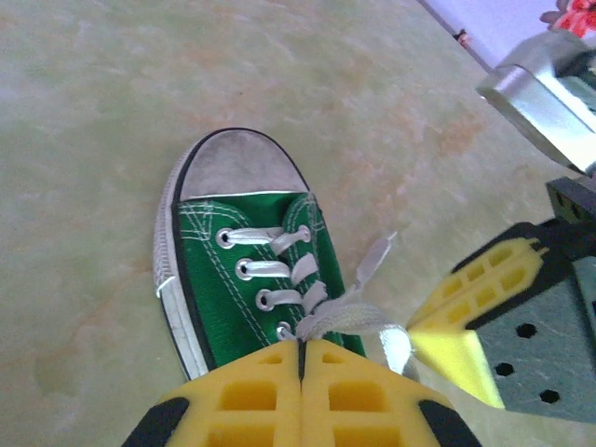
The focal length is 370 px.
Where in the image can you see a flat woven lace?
[349, 317]

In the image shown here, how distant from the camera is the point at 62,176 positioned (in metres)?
0.19

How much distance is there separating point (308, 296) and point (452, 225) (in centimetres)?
20.4

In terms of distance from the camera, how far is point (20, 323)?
146 mm

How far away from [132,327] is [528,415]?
0.25 m

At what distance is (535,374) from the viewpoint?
4.85 inches

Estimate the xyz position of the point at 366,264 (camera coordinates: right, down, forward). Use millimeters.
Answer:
(46, 28, 245)

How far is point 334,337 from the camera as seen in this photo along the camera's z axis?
152 mm

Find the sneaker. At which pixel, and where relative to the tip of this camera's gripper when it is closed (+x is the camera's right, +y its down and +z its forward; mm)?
(251, 279), offset (-22, -4, 72)

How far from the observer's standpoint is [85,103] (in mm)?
215

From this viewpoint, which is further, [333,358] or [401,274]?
[401,274]

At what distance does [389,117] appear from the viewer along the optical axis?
1.197 ft

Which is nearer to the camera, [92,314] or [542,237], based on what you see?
[542,237]

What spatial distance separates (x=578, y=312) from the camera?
113 millimetres

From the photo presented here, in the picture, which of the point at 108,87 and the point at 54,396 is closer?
the point at 54,396

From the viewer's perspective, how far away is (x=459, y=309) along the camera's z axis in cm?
14.1

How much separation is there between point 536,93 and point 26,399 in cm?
20.0

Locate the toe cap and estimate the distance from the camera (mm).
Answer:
(237,168), 187 mm

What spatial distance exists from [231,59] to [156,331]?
229 mm

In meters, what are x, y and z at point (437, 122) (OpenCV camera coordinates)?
(0.155, -0.113, 0.407)
